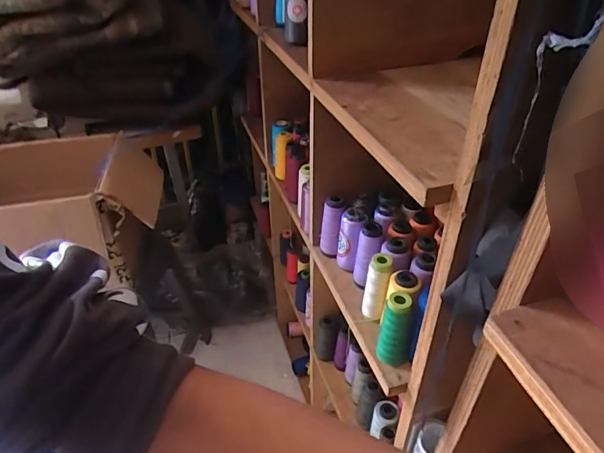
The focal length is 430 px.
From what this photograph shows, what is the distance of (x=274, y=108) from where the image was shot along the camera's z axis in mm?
1047

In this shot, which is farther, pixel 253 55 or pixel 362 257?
pixel 253 55

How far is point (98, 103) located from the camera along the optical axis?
37.57 inches

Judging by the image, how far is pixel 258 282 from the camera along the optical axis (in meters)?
1.500

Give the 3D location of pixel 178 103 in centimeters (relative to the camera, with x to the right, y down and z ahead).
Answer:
(-28.2, -28.1, 98.7)

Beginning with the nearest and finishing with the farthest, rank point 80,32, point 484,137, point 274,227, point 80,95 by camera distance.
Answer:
1. point 484,137
2. point 80,32
3. point 80,95
4. point 274,227

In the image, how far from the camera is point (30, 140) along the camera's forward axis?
98.8cm

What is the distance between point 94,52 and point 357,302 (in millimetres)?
682

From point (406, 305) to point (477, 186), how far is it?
0.230 metres

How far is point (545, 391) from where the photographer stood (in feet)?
0.952

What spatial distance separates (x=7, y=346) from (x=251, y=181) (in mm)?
1431

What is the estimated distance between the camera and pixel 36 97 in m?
0.960

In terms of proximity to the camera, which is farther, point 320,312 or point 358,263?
point 320,312

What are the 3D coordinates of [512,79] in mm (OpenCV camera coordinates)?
(156, -109, 322)

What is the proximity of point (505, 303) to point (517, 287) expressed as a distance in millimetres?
18

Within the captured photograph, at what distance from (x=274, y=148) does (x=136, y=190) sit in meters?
0.328

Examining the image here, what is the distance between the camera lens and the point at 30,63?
0.858 metres

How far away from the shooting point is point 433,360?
50.6 centimetres

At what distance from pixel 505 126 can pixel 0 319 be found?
34.8cm

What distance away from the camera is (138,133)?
3.494 ft

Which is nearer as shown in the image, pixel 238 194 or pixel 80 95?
pixel 80 95

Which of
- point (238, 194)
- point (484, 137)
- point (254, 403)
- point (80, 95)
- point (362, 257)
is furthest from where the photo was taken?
point (238, 194)

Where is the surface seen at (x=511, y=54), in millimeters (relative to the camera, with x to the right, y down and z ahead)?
(150, -123, 310)
